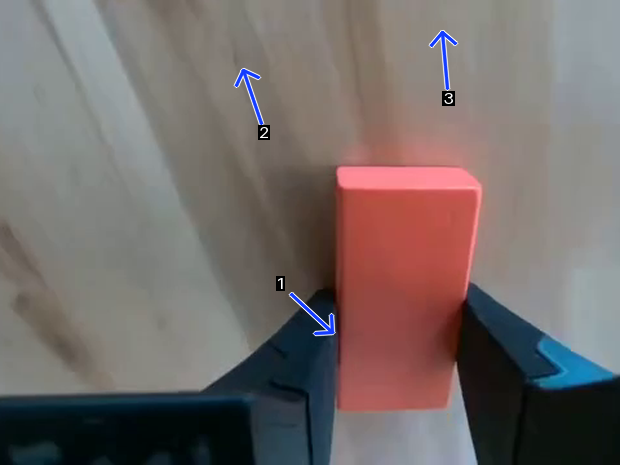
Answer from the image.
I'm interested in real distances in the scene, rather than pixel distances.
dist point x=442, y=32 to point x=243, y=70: 0.04 metres
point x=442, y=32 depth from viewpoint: 0.08 metres
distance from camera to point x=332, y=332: 0.09 metres
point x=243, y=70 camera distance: 0.09 metres
